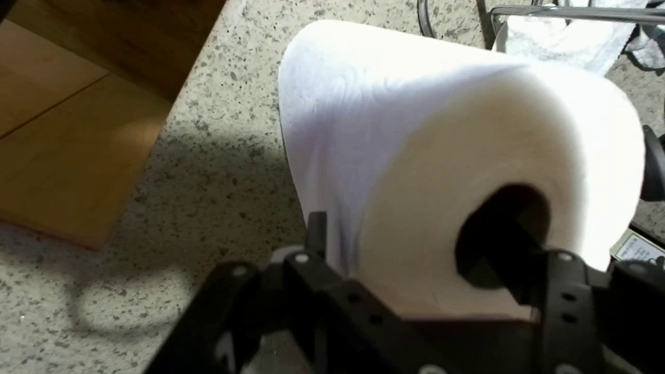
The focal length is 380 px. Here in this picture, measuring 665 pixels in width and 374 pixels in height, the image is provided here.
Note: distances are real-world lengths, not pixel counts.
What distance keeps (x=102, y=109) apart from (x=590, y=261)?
2.794 feet

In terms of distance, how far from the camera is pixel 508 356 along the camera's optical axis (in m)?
0.08

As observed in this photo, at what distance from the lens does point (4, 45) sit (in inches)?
31.16

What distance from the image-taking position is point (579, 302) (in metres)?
0.09

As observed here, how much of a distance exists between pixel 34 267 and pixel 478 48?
0.53 meters

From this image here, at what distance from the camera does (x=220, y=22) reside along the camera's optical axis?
0.35 m

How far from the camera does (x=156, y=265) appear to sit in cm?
44.0

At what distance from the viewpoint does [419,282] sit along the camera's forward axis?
0.14 meters

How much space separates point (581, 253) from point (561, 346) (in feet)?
0.30

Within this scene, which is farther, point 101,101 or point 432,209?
point 101,101

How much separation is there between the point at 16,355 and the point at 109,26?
1033 mm

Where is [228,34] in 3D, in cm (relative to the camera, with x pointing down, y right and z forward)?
(-14.4, -10.1, 35.8)

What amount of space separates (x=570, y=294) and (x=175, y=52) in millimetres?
1344

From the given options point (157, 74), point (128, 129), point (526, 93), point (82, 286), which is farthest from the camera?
point (157, 74)

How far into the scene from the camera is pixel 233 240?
44.6 centimetres

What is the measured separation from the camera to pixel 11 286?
0.41 m

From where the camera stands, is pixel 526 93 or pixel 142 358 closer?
pixel 526 93

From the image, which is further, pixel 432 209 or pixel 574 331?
pixel 432 209

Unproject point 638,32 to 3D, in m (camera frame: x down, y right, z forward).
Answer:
(-0.167, 0.325, 0.410)

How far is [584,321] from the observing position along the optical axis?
0.09 metres

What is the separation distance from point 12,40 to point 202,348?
108.2cm

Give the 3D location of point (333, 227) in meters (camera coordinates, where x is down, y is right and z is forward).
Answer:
(0.016, -0.001, 0.153)

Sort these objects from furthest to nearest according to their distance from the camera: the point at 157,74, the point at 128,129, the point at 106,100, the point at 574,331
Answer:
the point at 157,74 > the point at 106,100 > the point at 128,129 > the point at 574,331
